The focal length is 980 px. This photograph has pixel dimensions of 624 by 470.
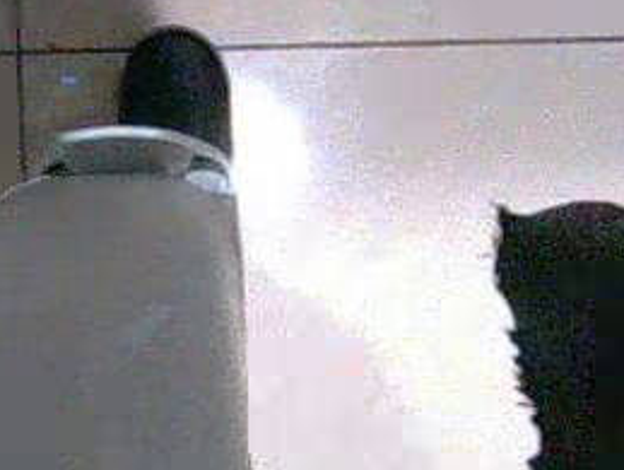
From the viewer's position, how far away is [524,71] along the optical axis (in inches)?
23.30

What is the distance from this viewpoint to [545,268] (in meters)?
0.100

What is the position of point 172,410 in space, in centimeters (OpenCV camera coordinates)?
(-1.9, 2.4, 13.5)

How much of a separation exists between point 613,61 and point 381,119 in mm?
136

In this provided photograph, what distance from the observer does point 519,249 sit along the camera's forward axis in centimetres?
10.5

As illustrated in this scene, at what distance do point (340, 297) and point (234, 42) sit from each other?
0.559 feet

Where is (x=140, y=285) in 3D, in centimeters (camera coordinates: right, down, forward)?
(-2.9, 0.9, 16.5)

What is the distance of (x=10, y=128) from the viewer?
1.804 feet

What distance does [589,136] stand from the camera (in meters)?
0.612

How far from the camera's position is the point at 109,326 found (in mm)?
150

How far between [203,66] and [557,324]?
0.469m

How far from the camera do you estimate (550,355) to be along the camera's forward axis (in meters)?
0.097

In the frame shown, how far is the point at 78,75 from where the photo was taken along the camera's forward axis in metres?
0.548

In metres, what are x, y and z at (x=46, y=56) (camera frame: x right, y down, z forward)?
(-0.152, -0.103, 0.543)

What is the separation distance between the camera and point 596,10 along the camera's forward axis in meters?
0.588
